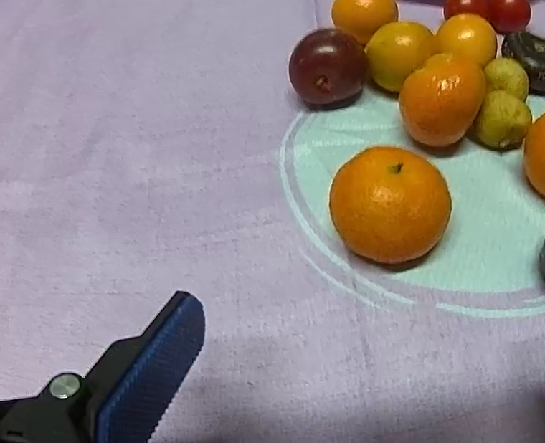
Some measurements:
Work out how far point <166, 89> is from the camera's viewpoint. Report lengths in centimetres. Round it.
24 cm
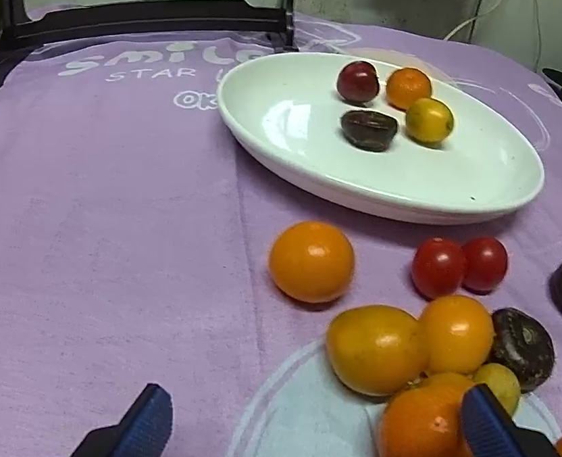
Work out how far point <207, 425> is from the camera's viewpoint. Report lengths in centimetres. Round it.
14 cm
